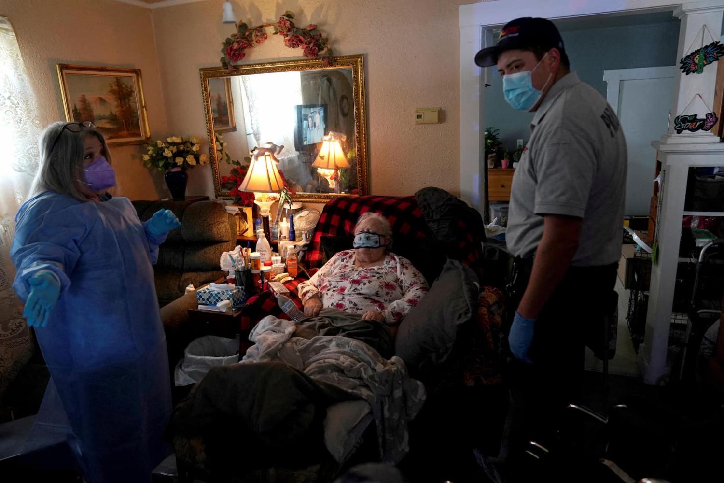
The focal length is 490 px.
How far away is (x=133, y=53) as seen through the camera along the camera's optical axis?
3.60m

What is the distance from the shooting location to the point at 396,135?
3.19 meters

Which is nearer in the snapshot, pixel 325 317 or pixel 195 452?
pixel 195 452

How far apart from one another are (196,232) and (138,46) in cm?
155

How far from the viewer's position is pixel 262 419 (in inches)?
57.2

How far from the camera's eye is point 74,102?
3.21 metres

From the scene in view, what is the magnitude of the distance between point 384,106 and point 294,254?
1113 mm

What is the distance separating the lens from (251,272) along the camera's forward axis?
2711 mm

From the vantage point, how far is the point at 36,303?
1.44 meters

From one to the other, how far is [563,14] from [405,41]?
90 cm

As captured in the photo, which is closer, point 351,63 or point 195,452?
point 195,452

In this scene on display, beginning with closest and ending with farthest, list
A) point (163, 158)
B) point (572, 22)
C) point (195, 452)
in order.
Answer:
point (195, 452), point (163, 158), point (572, 22)

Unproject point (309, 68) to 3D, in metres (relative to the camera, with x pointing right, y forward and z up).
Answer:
(-0.35, 3.25, 1.14)

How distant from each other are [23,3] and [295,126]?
1717mm

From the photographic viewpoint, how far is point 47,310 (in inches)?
57.5

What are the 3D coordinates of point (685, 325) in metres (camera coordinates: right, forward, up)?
(1.80, 2.74, -0.47)

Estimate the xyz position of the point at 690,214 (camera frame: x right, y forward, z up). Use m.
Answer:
(1.65, 2.47, 0.13)

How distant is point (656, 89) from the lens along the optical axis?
548 cm

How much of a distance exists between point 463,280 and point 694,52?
156 cm

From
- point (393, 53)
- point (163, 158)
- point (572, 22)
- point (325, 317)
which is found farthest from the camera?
point (572, 22)

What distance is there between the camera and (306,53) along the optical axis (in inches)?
126

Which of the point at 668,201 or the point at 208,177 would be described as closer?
the point at 668,201

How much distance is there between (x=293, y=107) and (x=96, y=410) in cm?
225
